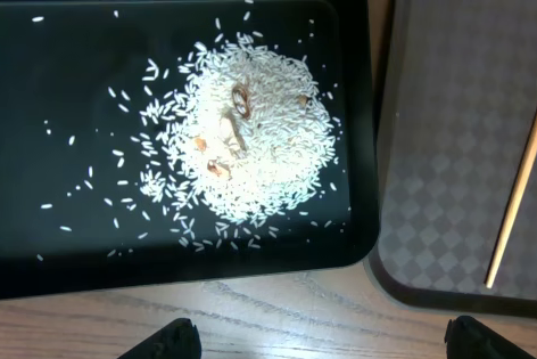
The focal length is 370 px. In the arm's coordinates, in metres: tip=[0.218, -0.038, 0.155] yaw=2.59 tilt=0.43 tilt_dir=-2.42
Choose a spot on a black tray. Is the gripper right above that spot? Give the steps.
Black tray: pixel (22, 171)
Spot straight below the gripper: (286, 243)
Error right in the image: about -0.173 m
Error up in the image: about 0.048 m
Image right, in the arm's axes = (cos(yaw), sin(yaw)) = (cos(2.59), sin(2.59)) = (-0.852, 0.524)
Image up, in the arm's axes = (-sin(yaw), cos(yaw)) = (-0.524, -0.852)
Move = error right * image right + error up * image up = -0.173 * (-0.852, 0.524) + 0.048 * (-0.524, -0.852) = (0.122, -0.132) m
New position = tip + move = (0.218, -0.038) + (0.122, -0.132) = (0.340, -0.170) m
Distance to move = sqrt(0.122^2 + (-0.132)^2) = 0.180 m
Lined up (within 0.02 m)? 0.180 >= 0.02, so no
